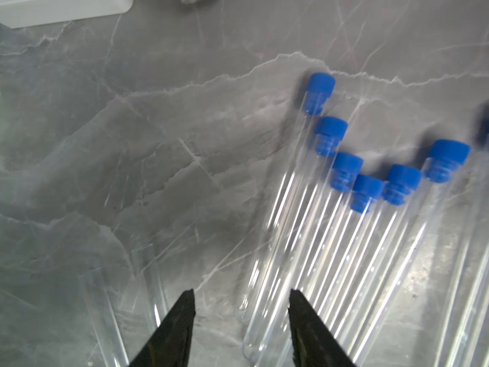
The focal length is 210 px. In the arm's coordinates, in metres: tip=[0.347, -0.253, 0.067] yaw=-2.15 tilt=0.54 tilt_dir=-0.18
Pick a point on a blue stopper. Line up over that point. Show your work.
Blue stopper: at (347, 164)
Spot straight below the gripper: (264, 262)
Offset right in the picture ~ 0.051 m
Offset up in the picture ~ 0.061 m
Picture right, in the arm's axes = (cos(yaw), sin(yaw)) = (cos(-2.15), sin(-2.15)) = (-0.547, -0.837)
Picture up, in the arm's axes = (-sin(yaw), cos(yaw)) = (0.837, -0.547)
Move = offset right * picture right + offset up * picture up = 0.051 * (-0.547, -0.837) + 0.061 * (0.837, -0.547) = (0.023, -0.076) m
New position = tip + move = (0.347, -0.253) + (0.023, -0.076) = (0.370, -0.329) m
Distance to move = sqrt(0.023**2 + (-0.076)**2) = 0.079 m
Lined up already (within 0.02 m)? 0.079 >= 0.02, so no
